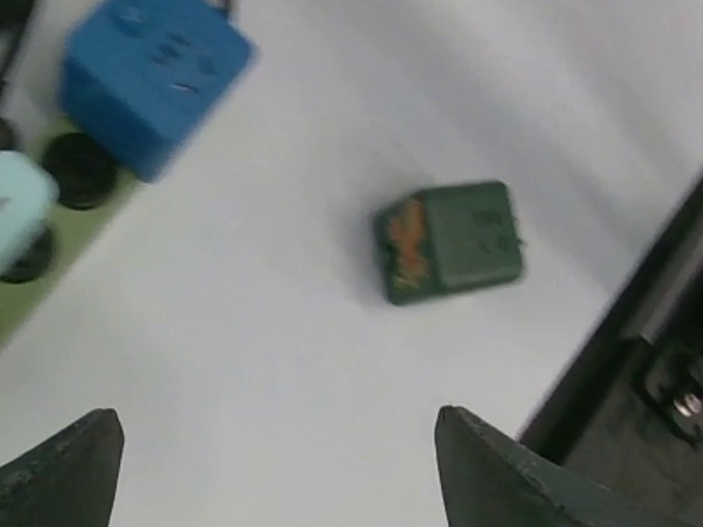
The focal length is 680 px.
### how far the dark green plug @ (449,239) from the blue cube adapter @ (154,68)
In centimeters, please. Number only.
16.6

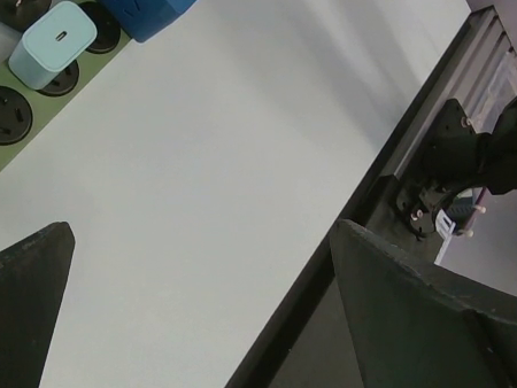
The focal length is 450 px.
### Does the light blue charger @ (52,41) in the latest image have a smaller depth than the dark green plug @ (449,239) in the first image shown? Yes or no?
yes

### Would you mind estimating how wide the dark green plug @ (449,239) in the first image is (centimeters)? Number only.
7.5

